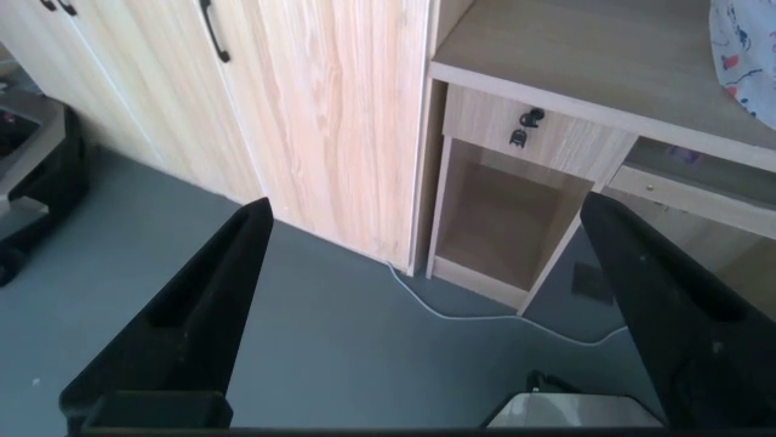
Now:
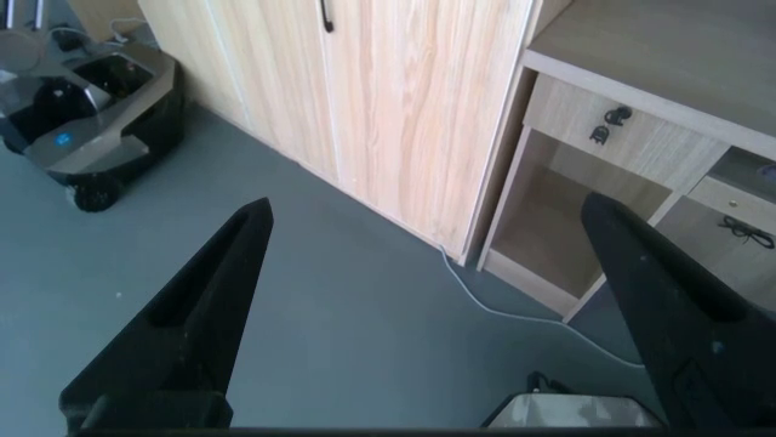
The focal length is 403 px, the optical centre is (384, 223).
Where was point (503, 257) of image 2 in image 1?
[450, 263]
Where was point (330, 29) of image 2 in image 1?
[226, 59]
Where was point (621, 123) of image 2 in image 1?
[536, 124]
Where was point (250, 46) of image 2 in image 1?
[144, 83]
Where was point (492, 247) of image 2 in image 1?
[437, 254]
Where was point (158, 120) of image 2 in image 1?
[54, 175]
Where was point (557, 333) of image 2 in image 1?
[515, 327]
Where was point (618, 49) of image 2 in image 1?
[522, 49]
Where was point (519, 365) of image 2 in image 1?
[482, 368]
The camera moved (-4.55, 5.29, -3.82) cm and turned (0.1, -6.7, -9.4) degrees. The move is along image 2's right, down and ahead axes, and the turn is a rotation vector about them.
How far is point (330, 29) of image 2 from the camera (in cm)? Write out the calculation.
In image 1: (226, 59)
Lens distortion: small
Corrected for the turn = (226, 59) rotated by (-0.1, 6.7, 9.4) degrees = (305, 46)
Shift in x = 305 - 330 = -25 px
Pixels from centre = 305 - 384 = -79 px
Depth = (focal length * move right - pixels from centre * move ahead) / shift = (403 * (-4.55) - (-79) * (-3.82)) / (-25) = (-1833.65 - 301.78) / (-25) = -2135.43 / (-25) = 85.4 cm
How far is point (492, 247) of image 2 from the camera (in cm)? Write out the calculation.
In image 1: (437, 254)
Lens distortion: small
Corrected for the turn = (437, 254) rotated by (-0.1, 6.7, 9.4) degrees = (480, 268)
Shift in y = 268 - 247 = 21 px
Pixels from centre = 268 - 223 = 45 px
Depth = (focal length * move down - pixels from centre * move ahead) / shift = (403 * 5.29 - 45 * (-3.82)) / 21 = (2131.87 - (-171.9)) / 21 = 2303.77 / 21 = 109.7 cm
